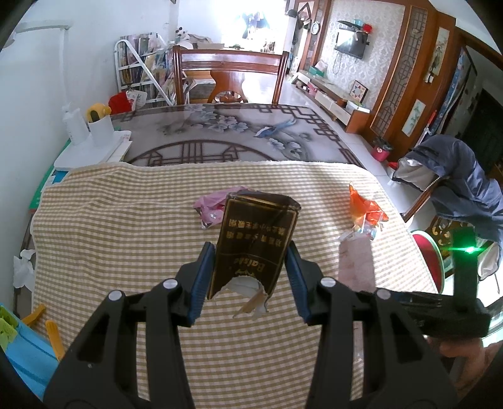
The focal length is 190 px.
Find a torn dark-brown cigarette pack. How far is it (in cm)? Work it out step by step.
Pixel: (256, 239)
Endpoints: (217, 240), (284, 256)
Span in pixels = sqrt((284 - 217)**2 + (256 - 240)**2) = 69 px
Actual span ~ 4.0 cm
Depth = focal length * actual span / span in pixels = 190 * 4.0 / 69 = 11.0 cm
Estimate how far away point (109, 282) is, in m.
0.20
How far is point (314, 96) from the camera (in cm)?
288.2
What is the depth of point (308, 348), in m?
0.19
